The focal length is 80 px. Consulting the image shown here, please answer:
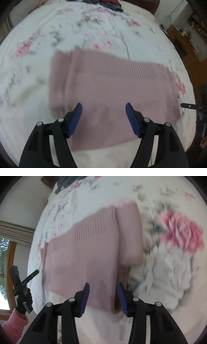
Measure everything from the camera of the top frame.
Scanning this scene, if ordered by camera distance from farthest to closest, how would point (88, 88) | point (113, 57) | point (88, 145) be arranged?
point (113, 57) → point (88, 88) → point (88, 145)

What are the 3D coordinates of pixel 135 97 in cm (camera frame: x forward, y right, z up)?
(22.4, 9.5, -4.0)

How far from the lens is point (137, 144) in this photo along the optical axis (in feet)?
0.530

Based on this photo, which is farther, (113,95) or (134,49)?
(134,49)

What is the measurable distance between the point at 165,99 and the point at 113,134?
256 mm

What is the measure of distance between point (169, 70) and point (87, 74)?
427mm

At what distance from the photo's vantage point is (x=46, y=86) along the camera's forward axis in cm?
16.6

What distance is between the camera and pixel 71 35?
260 mm

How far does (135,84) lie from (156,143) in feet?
0.737

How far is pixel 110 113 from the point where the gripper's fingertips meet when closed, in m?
0.071

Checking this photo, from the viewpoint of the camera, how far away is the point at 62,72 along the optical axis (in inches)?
7.47

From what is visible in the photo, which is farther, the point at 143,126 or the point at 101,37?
the point at 101,37

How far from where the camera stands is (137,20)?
506 millimetres

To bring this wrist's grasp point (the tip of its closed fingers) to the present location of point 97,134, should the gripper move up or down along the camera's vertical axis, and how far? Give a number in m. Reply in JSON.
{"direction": "down", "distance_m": 0.078}

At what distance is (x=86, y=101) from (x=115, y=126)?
95mm

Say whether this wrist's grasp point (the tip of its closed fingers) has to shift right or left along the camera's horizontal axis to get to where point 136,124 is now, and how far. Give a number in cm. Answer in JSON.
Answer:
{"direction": "right", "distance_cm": 3.6}

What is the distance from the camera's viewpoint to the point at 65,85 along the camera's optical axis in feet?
0.603

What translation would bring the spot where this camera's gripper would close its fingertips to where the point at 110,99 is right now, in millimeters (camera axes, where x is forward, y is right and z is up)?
(73, 16, -5)

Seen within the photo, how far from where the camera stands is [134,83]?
0.245 meters

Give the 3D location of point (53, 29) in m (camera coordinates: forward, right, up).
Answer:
(0.250, -0.241, 0.265)

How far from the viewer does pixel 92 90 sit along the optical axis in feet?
0.663

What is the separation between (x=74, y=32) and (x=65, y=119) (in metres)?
0.337

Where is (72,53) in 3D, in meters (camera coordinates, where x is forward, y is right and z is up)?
(0.219, -0.097, 0.097)

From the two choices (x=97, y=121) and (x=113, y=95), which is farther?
(x=113, y=95)

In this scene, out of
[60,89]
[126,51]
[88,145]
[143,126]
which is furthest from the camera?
[126,51]

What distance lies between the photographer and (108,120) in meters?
0.179

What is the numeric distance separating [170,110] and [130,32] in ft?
1.525
